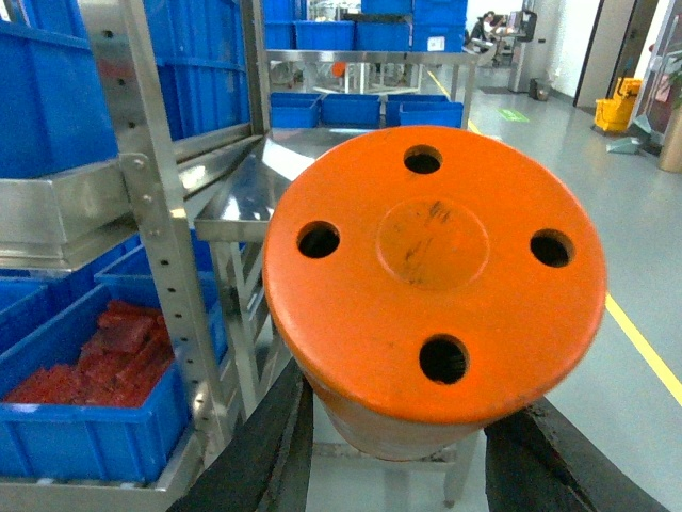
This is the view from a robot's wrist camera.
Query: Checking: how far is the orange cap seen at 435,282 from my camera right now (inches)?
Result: About 2.5 inches from the camera.
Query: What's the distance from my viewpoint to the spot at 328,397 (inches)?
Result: Maybe 2.7 inches.
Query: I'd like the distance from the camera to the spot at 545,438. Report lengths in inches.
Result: Depth: 2.8 inches.
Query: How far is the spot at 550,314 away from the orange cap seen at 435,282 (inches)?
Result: 0.7 inches or so.
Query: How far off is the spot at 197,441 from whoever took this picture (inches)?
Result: It's about 31.4 inches away.
